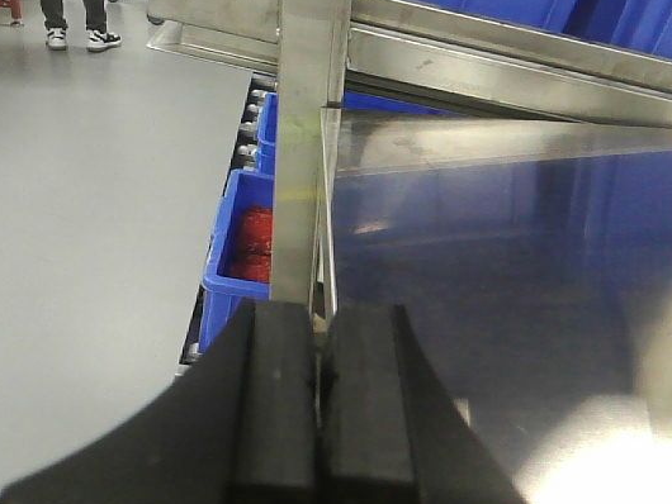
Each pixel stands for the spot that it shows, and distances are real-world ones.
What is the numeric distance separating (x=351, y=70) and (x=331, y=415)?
1.795ft

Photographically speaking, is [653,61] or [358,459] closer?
[358,459]

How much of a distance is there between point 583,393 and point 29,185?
71.72 inches

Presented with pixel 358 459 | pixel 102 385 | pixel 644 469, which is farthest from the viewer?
pixel 102 385

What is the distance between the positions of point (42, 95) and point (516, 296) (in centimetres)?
250.4

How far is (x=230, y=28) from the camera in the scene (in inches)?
23.57

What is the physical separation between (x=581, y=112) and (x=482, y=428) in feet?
1.48

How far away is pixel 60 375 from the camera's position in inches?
50.02

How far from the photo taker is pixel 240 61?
24.37 inches

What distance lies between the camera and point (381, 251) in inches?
14.73

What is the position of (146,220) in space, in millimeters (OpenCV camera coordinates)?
(-515, -84, 1679)

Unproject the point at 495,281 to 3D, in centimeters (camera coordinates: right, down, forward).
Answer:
(8.9, 1.6, 36.0)

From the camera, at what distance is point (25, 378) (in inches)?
48.36

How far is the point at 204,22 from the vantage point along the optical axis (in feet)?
1.95

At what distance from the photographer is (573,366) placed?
0.988ft

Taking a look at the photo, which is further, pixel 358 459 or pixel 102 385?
pixel 102 385

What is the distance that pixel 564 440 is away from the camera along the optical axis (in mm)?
258

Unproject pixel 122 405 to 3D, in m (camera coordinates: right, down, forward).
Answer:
(-0.428, 0.307, 1.265)

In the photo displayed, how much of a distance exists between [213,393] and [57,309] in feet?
4.57

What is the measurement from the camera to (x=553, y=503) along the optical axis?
248mm

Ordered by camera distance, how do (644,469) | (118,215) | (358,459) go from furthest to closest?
(118,215)
(644,469)
(358,459)

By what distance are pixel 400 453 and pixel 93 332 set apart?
54.87 inches

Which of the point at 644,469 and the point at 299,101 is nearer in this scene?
the point at 644,469
